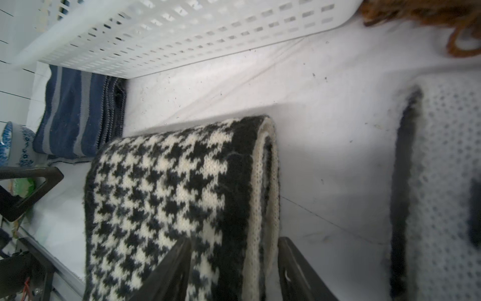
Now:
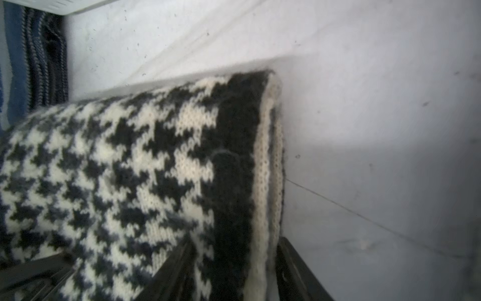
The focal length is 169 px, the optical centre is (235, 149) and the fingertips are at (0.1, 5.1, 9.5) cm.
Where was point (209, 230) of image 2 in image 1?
[220, 212]
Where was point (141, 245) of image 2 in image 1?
[174, 231]
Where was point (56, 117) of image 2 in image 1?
[130, 144]
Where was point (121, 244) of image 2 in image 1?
[166, 229]
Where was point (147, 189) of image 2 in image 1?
[182, 185]
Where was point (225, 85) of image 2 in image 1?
[239, 121]
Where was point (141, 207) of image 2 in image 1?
[176, 201]
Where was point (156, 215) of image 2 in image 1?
[183, 206]
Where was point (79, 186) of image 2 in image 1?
[140, 190]
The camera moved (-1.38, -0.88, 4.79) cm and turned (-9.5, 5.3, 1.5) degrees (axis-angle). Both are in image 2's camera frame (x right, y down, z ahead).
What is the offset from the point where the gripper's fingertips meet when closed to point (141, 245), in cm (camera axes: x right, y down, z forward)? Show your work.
Match in image 1: (174, 231)
Lens distortion: small
With the camera's turn undone = (174, 231) rotated by (9.5, -5.3, -1.5) degrees = (162, 203)
Disparity in y = 203 - 245 = -42 px
Pixels from centre = 203 - 149 = 54 px
Depth = (focal length · move down - pixels from centre · move ahead) / disparity = (169 · (-0.88) - 54 · 4.79) / (-42) = (-148.72 - 258.66) / (-42) = -407.38 / (-42) = 9.7 cm
Right of the camera ≈ -5.4 cm
Down from the camera ≈ 5.1 cm
Offset = (right, down, depth) - fingertips = (-5.4, 5.1, 9.7) - (0.1, 5.1, 9.5) = (-5.5, 0.0, 0.2) cm
If I closed now, would that point be between the fingertips? no
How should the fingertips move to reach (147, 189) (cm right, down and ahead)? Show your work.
Match in image 1: (182, 185)
Lens distortion: small, but non-square pixels can throw off triangulation
Estimated depth ≈ 9.1 cm
Right of the camera ≈ -4.8 cm
Down from the camera ≈ 2.0 cm
Offset = (right, down, depth) - fingertips = (-4.8, 2.0, 9.1) - (0.1, 5.1, 9.5) = (-4.9, -3.1, -0.4) cm
If I closed now, would that point be between the fingertips? no
